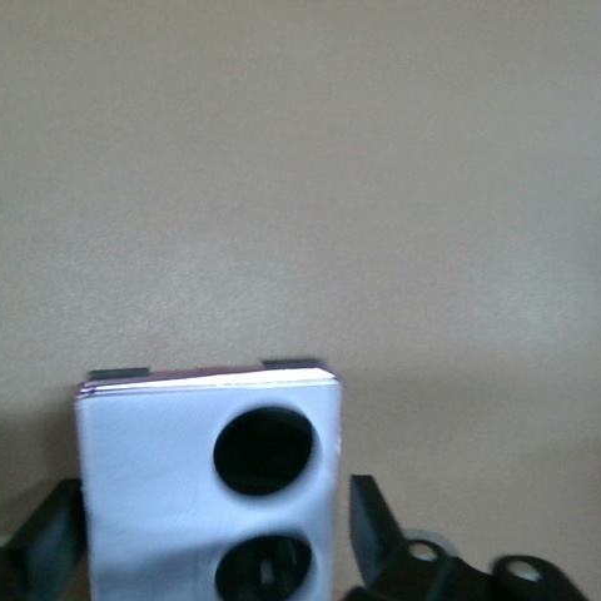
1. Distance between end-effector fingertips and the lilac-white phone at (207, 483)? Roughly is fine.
3 cm
